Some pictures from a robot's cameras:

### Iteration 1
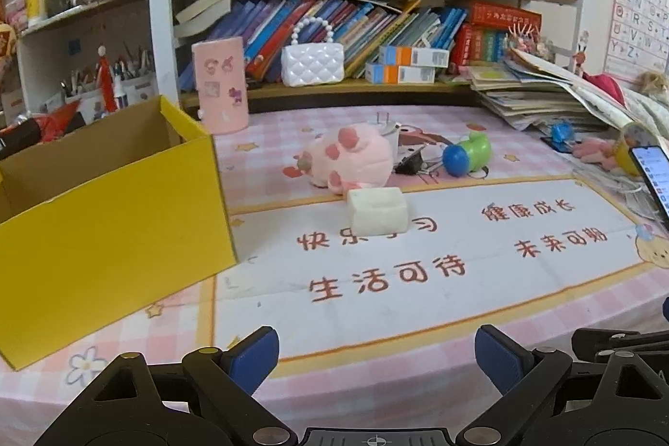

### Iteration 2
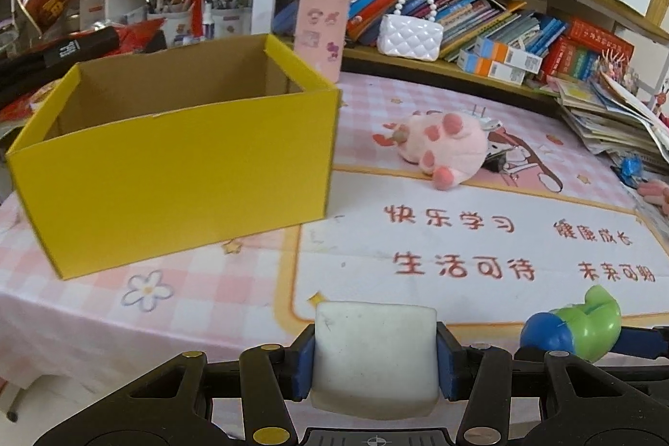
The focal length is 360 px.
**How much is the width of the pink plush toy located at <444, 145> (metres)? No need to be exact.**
About 0.09 m across.

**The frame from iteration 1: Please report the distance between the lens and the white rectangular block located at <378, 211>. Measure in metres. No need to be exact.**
Approximately 0.33 m.

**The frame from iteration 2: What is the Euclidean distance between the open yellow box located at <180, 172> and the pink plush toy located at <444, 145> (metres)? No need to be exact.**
Roughly 0.26 m.

